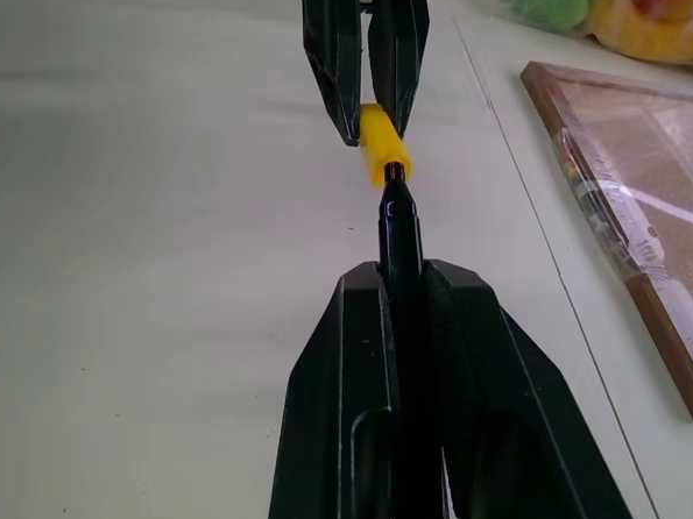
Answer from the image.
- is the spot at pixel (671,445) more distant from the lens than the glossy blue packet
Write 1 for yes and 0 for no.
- I'd need a view that shows the glossy blue packet, and this one doesn't.
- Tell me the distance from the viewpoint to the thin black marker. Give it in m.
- Depth: 0.097 metres.
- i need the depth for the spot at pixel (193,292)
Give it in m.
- Approximately 0.224 metres.
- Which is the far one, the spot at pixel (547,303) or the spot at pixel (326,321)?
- That would be the spot at pixel (547,303).
